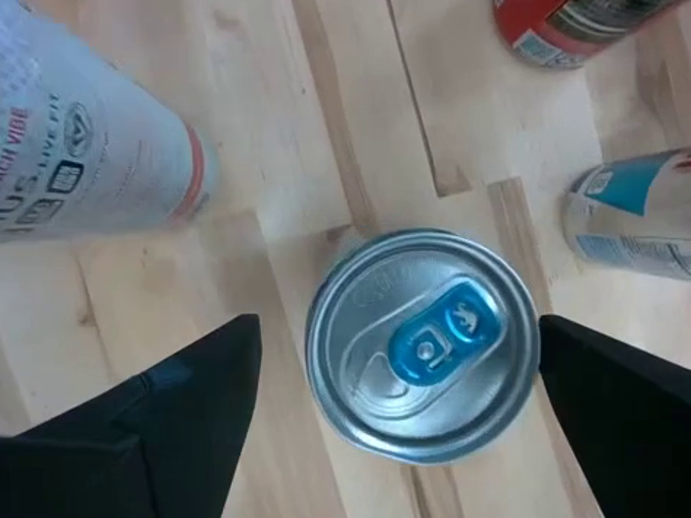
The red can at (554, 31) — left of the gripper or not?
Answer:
no
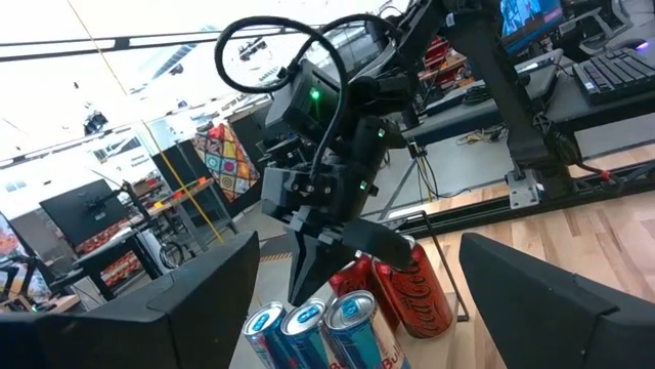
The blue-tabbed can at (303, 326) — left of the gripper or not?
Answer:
yes
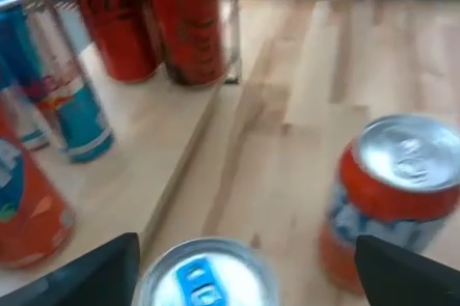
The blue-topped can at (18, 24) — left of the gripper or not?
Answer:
yes
